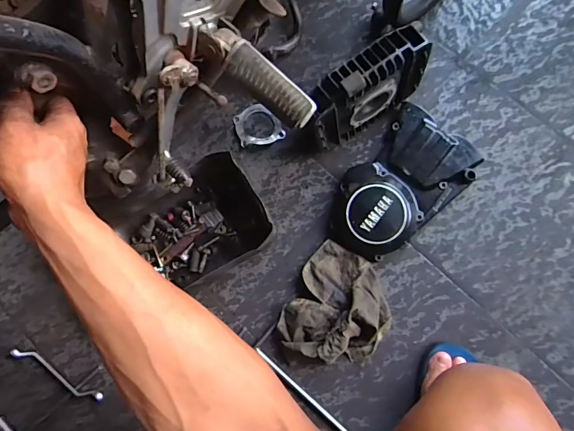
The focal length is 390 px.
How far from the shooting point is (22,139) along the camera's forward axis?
0.302 meters

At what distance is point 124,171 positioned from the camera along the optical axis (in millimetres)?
432

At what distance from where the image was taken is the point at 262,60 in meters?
0.340

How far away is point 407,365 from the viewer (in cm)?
63.6

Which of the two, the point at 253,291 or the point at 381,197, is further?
the point at 253,291

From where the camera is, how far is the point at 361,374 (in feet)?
2.113

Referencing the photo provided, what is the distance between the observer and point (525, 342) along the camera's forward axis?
611mm

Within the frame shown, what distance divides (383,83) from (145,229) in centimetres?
46.2

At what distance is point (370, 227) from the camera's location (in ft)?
2.008

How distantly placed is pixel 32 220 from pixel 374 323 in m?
0.470

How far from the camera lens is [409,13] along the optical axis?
645 millimetres

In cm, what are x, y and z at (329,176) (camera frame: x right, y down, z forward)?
(7.4, -6.7, 67.3)

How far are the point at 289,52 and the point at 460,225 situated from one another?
1.387 ft

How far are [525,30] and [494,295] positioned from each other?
45.1 cm

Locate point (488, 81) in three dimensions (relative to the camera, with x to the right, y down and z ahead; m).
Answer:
(0.342, -0.228, 0.648)

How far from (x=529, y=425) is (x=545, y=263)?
459 millimetres

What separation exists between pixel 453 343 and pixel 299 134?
43.2 centimetres

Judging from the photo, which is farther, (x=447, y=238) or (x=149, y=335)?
(x=447, y=238)

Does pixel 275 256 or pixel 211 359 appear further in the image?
pixel 275 256

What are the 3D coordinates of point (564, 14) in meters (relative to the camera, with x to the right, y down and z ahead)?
(0.472, -0.341, 0.644)

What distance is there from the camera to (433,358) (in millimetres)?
611
